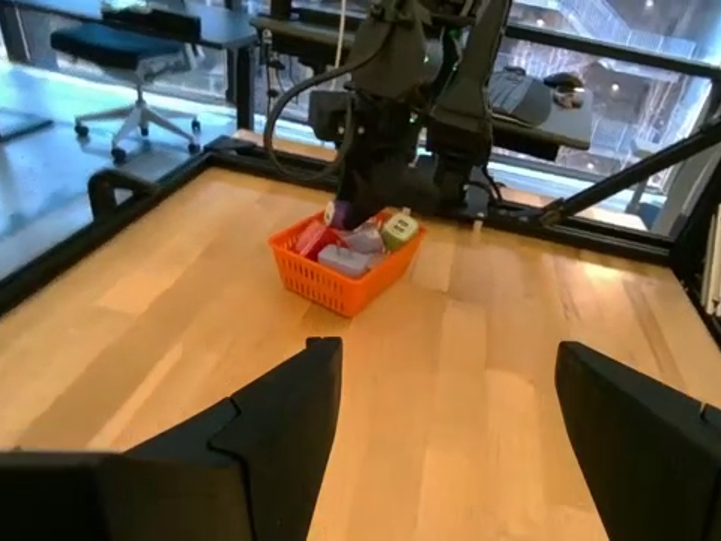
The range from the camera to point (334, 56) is 108.8 cm.
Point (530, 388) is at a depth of 45.2 cm.
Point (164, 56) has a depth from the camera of 256.5 cm.
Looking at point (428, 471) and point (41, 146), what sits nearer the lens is point (428, 471).
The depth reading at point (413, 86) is 39.2 cm.
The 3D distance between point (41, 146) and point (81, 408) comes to 287.9 cm.
